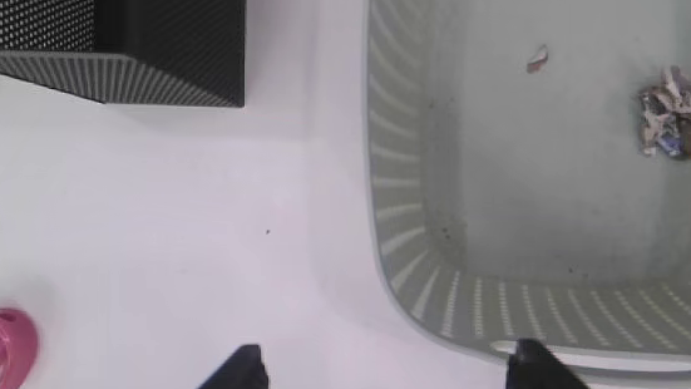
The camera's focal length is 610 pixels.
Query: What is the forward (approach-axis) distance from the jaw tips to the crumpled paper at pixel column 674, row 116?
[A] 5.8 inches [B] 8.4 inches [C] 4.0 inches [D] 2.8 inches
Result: [A] 5.8 inches
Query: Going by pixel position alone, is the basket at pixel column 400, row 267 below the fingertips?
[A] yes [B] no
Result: [B] no
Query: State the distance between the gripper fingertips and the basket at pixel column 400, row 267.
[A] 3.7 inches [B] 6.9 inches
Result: [A] 3.7 inches
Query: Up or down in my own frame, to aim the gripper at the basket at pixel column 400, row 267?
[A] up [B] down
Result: [B] down
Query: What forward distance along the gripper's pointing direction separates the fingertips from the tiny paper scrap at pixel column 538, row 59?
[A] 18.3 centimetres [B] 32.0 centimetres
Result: [A] 18.3 centimetres
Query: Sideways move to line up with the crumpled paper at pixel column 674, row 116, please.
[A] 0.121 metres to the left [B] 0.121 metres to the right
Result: [B] 0.121 metres to the right
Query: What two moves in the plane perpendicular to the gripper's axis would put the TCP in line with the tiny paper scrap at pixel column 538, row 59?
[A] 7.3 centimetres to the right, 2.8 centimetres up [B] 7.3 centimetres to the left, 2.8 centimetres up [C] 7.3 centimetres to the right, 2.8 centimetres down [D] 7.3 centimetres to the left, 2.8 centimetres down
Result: [A] 7.3 centimetres to the right, 2.8 centimetres up
